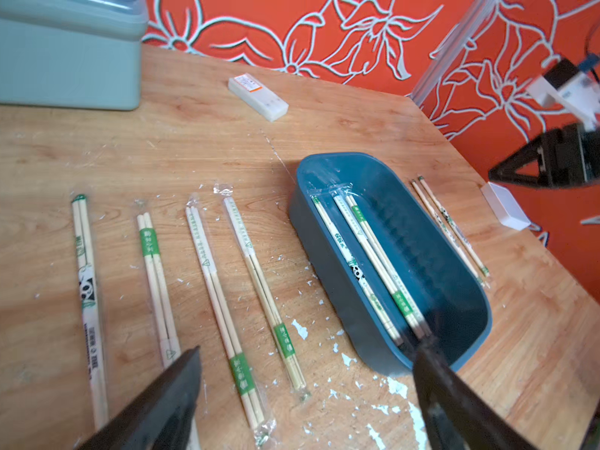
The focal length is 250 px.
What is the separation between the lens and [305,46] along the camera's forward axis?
0.54 metres

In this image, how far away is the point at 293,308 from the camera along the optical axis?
0.26 m

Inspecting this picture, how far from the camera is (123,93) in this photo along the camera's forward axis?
29.1 cm

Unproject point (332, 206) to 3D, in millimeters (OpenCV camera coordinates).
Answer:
(47, -26, 356)

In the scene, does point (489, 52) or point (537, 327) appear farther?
point (489, 52)

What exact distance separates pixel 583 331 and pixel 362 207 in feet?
1.46

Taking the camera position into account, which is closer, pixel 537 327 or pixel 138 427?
pixel 138 427

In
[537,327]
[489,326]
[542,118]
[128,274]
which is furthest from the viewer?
[542,118]

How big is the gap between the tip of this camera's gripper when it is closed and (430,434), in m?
0.04

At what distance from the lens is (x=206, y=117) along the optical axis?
0.37 meters

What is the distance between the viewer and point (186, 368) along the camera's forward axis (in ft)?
0.29

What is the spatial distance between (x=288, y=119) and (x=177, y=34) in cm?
23.4

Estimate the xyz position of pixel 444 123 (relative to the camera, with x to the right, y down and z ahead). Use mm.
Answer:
(453, -296, 772)

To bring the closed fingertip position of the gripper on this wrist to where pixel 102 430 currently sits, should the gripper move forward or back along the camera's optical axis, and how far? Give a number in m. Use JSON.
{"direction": "back", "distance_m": 0.034}

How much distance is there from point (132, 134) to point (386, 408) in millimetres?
390

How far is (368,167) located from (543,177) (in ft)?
0.73

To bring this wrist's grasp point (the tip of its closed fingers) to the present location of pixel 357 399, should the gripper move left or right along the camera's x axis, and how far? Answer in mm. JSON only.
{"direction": "right", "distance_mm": 51}

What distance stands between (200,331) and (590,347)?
60.5 cm

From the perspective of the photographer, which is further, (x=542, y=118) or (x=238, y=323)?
(x=542, y=118)

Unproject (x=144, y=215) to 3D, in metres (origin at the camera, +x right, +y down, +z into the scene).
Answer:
(-0.151, -0.009, 0.249)

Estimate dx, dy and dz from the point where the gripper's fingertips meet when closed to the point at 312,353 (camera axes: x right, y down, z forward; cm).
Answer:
(1.0, 6.5, 14.5)

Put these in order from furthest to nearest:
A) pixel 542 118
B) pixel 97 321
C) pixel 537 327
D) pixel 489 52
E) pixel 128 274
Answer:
pixel 489 52 > pixel 542 118 > pixel 537 327 > pixel 128 274 > pixel 97 321

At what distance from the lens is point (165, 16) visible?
0.41m

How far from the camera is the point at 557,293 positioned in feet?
1.52

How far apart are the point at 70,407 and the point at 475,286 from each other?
1.199 feet

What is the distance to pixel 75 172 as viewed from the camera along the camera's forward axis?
9.87 inches

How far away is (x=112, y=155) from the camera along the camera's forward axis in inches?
10.88
